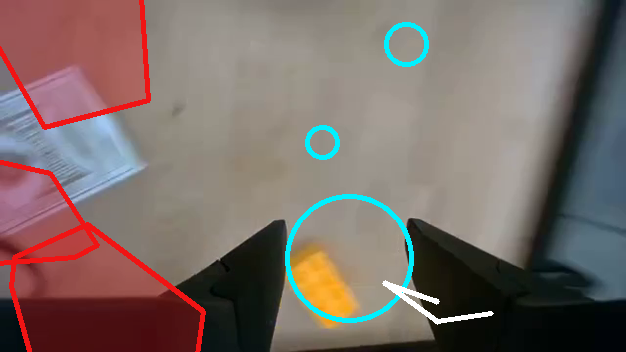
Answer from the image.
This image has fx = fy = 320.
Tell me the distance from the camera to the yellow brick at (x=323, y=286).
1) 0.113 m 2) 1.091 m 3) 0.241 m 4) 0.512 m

3

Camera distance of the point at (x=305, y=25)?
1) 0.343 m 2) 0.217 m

2

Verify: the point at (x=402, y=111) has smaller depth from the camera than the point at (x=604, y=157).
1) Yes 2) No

1

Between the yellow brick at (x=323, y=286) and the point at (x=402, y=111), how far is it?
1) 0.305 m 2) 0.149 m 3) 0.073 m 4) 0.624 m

2

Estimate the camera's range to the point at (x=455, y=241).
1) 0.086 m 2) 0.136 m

1

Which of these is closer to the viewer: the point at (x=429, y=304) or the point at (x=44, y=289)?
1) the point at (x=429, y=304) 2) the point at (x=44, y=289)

1

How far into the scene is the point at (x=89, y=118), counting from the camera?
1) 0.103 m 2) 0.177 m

2

